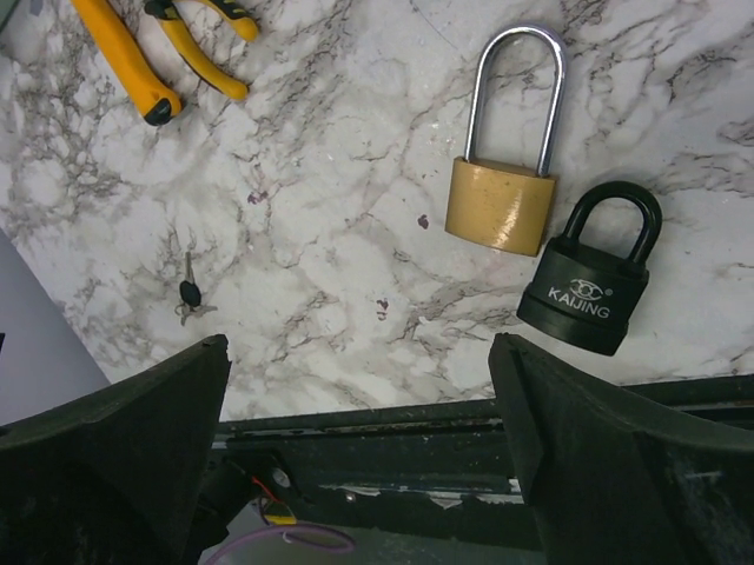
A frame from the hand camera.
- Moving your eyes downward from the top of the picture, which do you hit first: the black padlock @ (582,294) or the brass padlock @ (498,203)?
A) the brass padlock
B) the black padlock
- A)
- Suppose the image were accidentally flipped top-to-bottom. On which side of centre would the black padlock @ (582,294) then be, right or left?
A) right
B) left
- A)
